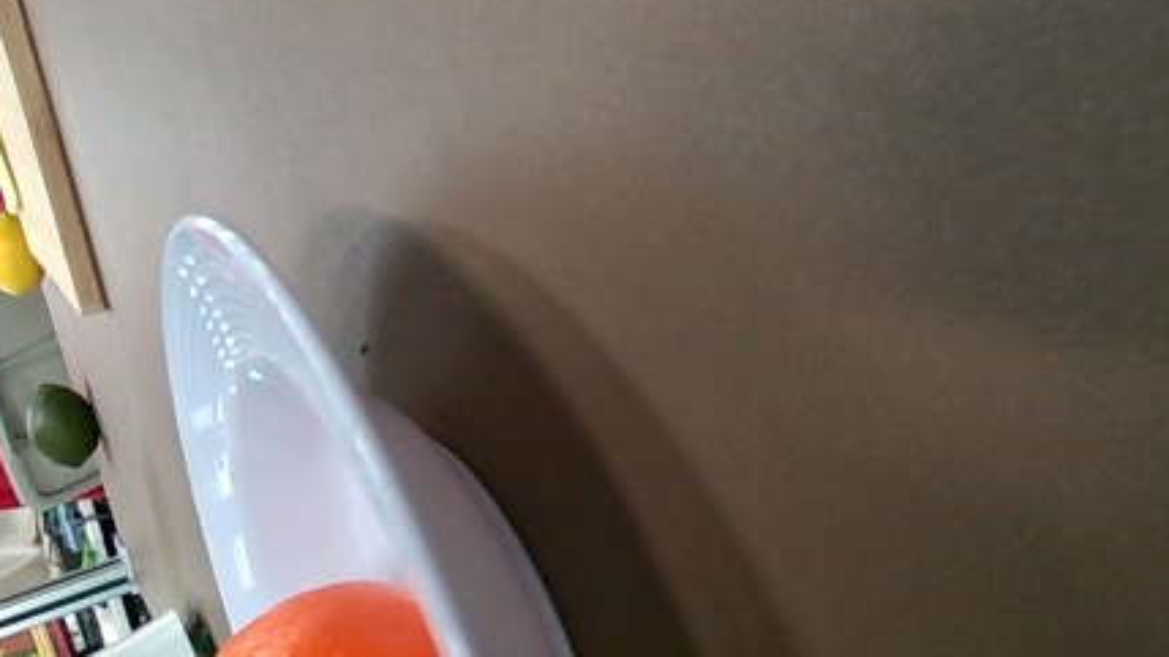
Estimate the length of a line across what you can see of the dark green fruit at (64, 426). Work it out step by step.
Real size ≈ 8.0 cm
Edge pixels: (30, 398), (92, 450)
Size in the image = √((92 − 30)² + (450 − 398)²) = 81 px
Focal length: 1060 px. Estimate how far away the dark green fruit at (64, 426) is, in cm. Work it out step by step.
Depth = focal length × real size / size in the image = 1060 × 8.0 / 81 = 104.7 cm
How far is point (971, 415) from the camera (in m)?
0.100
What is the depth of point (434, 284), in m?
0.202
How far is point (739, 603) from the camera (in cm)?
14.3
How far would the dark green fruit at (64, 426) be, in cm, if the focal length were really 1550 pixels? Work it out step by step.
Depth = focal length × real size / size in the image = 1550 × 8.0 / 81 = 153.1 cm
